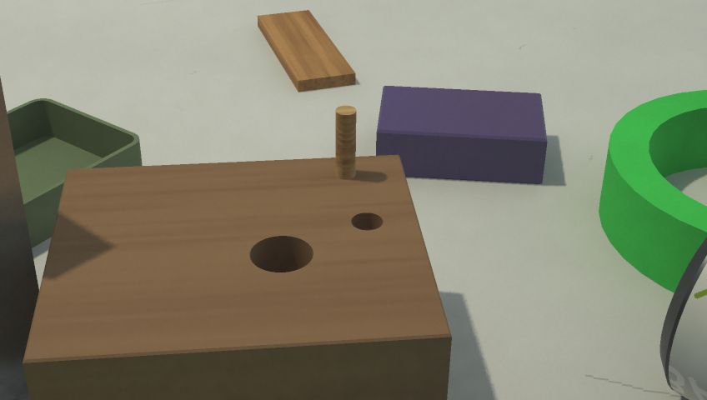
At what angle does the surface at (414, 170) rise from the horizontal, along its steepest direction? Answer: 90 degrees.
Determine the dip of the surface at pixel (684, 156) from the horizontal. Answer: 90 degrees.
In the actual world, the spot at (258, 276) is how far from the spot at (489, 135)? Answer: 13.7 centimetres.
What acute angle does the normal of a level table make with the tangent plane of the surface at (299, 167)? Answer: 90 degrees.
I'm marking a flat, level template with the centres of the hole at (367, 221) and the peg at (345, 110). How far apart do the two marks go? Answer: 2.3 centimetres.
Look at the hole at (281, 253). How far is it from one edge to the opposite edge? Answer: 1.5 centimetres.
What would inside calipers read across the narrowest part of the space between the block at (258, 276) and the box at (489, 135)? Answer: 6.2 centimetres.
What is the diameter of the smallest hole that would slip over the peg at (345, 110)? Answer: 0.5 centimetres.
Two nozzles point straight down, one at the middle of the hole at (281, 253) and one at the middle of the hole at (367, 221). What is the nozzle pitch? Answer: 2.4 centimetres.
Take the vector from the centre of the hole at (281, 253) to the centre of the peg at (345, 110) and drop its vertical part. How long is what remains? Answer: 3.9 centimetres.
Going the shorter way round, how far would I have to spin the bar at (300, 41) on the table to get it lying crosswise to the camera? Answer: 72 degrees.
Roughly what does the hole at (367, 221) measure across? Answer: 0.8 centimetres.
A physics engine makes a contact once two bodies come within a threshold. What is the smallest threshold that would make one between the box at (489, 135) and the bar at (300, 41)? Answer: 3.7 centimetres.
